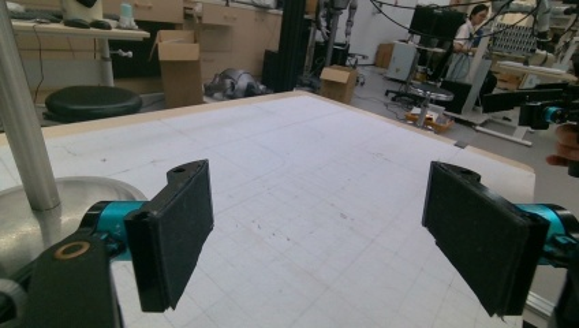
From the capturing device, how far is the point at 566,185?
2035mm

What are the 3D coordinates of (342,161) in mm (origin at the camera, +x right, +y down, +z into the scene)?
(76, -3, 431)

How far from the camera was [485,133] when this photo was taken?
2920 millimetres

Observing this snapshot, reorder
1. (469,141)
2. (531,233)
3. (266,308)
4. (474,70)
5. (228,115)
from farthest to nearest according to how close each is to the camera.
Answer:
1. (474,70)
2. (469,141)
3. (228,115)
4. (266,308)
5. (531,233)

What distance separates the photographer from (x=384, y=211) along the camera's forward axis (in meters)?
0.332

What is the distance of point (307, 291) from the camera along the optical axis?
221 mm

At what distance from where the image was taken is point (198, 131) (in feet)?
1.501

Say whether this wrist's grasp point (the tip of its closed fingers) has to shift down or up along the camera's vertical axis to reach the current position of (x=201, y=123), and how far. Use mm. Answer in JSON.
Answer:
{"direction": "up", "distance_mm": 74}

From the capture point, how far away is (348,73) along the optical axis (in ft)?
9.672

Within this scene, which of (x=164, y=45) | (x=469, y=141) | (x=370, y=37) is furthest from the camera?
(x=370, y=37)

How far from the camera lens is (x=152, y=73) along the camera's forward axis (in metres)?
2.665

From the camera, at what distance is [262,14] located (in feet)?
10.644

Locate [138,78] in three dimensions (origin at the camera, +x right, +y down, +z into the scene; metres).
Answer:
(-1.327, -0.749, 2.589)

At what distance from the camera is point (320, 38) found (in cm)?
425.2

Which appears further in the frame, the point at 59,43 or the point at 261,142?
the point at 59,43

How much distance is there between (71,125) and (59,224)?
0.773 feet

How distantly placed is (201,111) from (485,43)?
3.584 meters

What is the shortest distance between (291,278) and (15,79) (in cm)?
23.2

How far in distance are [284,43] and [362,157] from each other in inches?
47.01

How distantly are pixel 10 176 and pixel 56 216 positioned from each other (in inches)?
4.37

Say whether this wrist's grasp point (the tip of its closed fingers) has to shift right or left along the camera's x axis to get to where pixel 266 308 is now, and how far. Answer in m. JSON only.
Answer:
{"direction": "left", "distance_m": 0.025}

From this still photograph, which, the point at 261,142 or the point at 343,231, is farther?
the point at 261,142

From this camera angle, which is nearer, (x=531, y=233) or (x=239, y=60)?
(x=531, y=233)

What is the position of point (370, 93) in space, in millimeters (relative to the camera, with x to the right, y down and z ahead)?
(1060, -919, 3876)

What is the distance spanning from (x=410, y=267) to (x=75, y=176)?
13.37 inches

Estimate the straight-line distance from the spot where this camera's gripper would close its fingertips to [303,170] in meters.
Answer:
0.281

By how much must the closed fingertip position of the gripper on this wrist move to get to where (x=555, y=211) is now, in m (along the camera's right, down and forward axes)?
(0.057, 0.004, -0.040)
